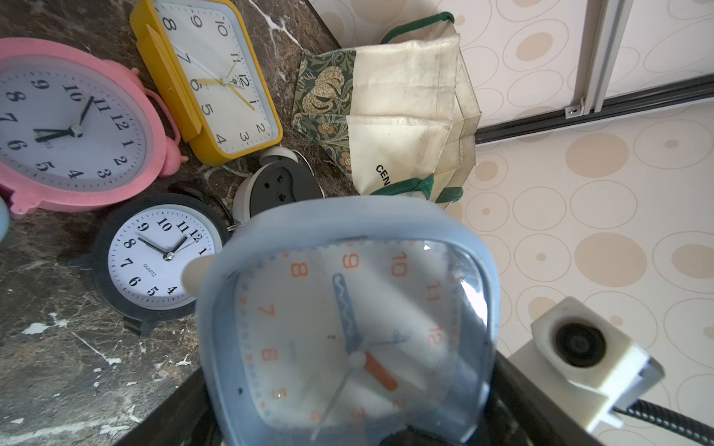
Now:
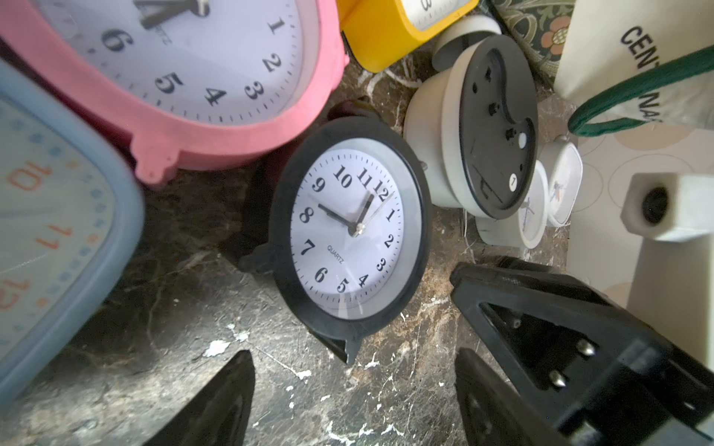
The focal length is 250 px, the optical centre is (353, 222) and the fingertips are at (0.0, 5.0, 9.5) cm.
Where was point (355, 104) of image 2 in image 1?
[187, 184]
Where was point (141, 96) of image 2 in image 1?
[24, 171]
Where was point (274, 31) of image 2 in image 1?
[125, 145]
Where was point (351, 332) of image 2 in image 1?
[148, 315]
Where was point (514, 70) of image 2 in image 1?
[299, 178]
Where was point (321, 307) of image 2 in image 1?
[128, 299]
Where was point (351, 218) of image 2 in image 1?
[167, 249]
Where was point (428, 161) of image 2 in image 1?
[240, 222]
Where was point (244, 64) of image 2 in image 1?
[100, 160]
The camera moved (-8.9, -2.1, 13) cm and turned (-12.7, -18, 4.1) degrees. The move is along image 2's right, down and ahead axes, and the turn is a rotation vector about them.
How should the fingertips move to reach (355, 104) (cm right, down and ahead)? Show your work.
Same point in image 1: (187, 184)
Lens distortion: small
Without the rotation = (187, 184) rotated by (12.7, 18, -4.1) degrees = (274, 142)
Disparity in x = 274 - 355 = -81 px
Pixels from centre = 274 - 353 = -79 px
Depth = (focal length × move right - pixels from centre × move ahead) / disparity = (250 × (-8.9) - (-79) × 13) / (-81) = (-2225 - (-1027)) / (-81) = -1198 / (-81) = 14.8 cm
Right of the camera ≈ 0.1 cm
Down from the camera ≈ -6.5 cm
Offset = (right, down, depth) - fingertips = (0.1, -6.5, 14.8) - (0.0, 5.0, 9.5) = (0.1, -11.5, 5.3) cm
Between the fingers? no
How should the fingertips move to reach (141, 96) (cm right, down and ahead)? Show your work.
Same point in image 1: (24, 171)
Lens distortion: small
Without the rotation = (24, 171) rotated by (12.7, 18, -4.1) degrees = (166, 149)
Disparity in y = 149 - 96 = 53 px
Pixels from centre = 149 - 222 = -73 px
Depth = (focal length × move down - pixels from centre × move ahead) / disparity = (250 × (-2.1) - (-73) × 13) / 53 = (-525 - (-949)) / 53 = 424 / 53 = 8.0 cm
Right of the camera ≈ -6.8 cm
Down from the camera ≈ -3.8 cm
Offset = (right, down, depth) - fingertips = (-6.8, -3.8, 8.0) - (0.0, 5.0, 9.5) = (-6.8, -8.8, -1.5) cm
Between the fingers? no
